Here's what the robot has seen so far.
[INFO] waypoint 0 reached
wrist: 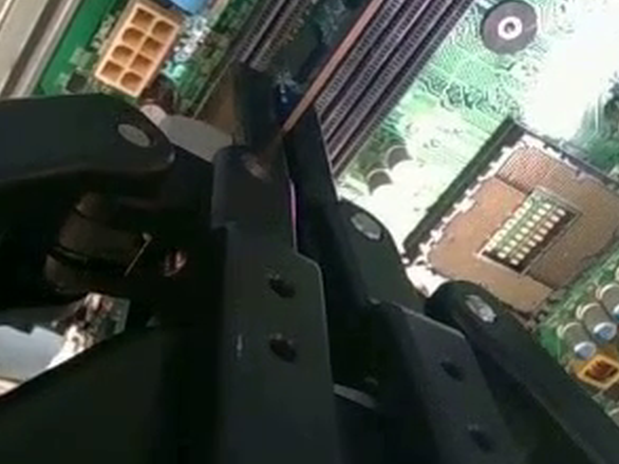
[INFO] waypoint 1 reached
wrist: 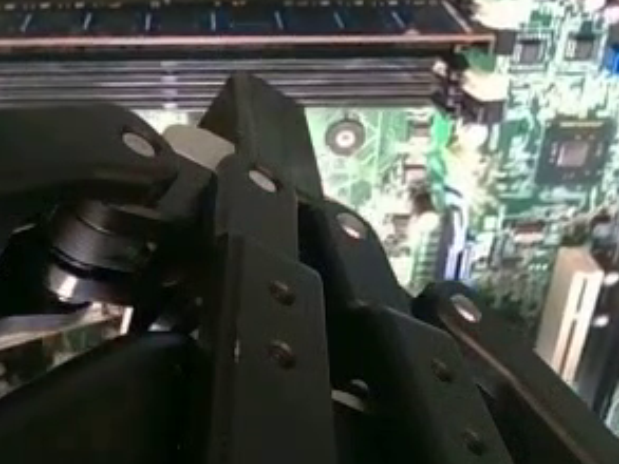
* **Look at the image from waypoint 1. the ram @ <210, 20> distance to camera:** 19.9 centimetres.
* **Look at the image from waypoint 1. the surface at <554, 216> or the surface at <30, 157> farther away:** The surface at <554, 216>.
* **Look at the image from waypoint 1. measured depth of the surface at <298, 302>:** 9.4 centimetres.
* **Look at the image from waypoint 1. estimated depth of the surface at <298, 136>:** 14.8 centimetres.
